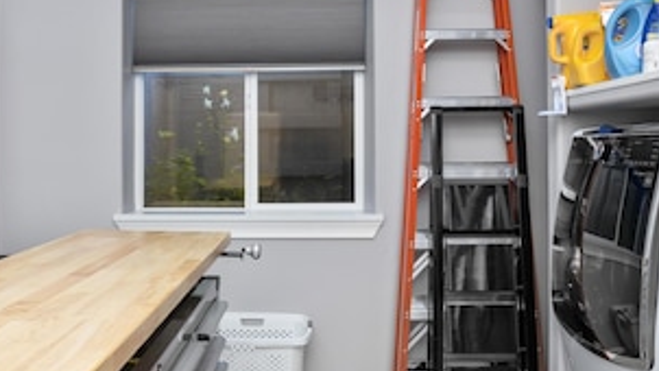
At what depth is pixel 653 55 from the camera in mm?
1772

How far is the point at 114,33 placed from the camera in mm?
2919

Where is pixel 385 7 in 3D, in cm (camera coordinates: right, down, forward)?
(24, -78, 291)

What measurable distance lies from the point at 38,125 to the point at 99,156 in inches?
12.3

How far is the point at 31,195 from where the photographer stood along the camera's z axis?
9.73 feet

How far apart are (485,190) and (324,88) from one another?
89cm

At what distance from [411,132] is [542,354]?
1048 mm

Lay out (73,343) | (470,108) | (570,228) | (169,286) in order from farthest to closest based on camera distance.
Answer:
(470,108)
(570,228)
(169,286)
(73,343)

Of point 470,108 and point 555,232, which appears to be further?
point 470,108

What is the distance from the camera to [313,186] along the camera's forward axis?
127 inches

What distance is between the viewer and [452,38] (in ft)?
9.27

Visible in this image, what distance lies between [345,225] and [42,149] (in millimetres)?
1390

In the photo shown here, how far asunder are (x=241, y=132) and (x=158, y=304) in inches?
83.8

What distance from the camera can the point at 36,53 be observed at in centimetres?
292

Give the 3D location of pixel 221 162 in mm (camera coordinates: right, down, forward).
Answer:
(-516, -113, 3185)

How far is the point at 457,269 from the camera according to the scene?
9.31 ft

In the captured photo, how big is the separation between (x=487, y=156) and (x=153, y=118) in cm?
154

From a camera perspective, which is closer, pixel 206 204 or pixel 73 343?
pixel 73 343

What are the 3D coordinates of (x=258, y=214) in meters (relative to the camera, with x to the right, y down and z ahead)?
(-0.33, 0.13, 3.10)

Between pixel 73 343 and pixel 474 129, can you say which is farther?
pixel 474 129

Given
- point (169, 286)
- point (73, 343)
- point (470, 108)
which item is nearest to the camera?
point (73, 343)

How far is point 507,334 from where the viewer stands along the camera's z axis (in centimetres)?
283

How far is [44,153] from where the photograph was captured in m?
2.96
